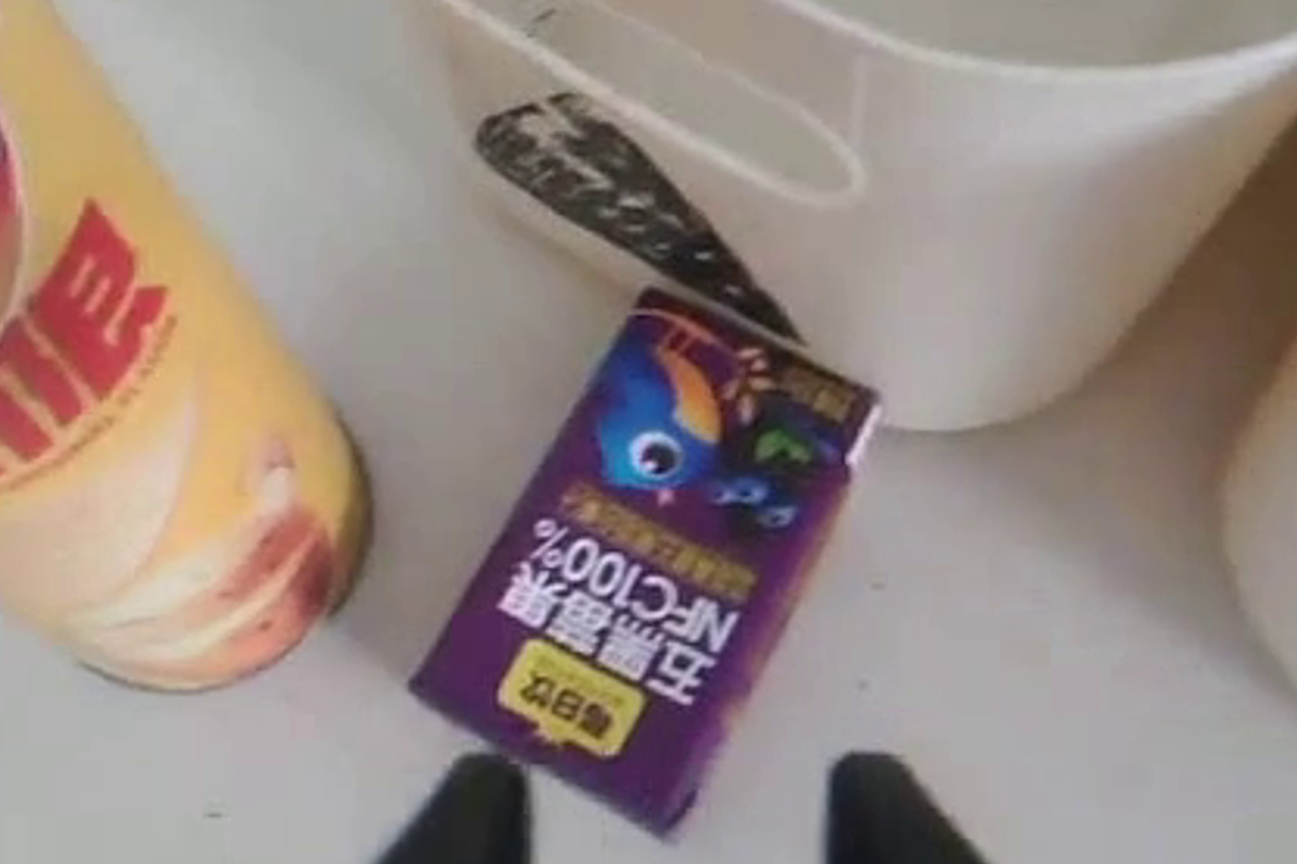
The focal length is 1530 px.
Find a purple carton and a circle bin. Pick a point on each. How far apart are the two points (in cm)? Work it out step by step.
Purple carton: at (609, 640), depth ≈ 25.9 cm
Circle bin: at (899, 60), depth ≈ 16.6 cm
Offset across the image ≈ 8.3 cm
Depth offset = 25.9 - 16.6 = 9.3 cm
Straight-line distance = sqrt(offset across the image^2 + depth offset^2) = sqrt(8.3^2 + 9.3^2) = 12.5 cm
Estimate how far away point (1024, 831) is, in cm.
27.6
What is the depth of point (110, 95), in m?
0.172
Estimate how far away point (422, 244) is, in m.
0.323
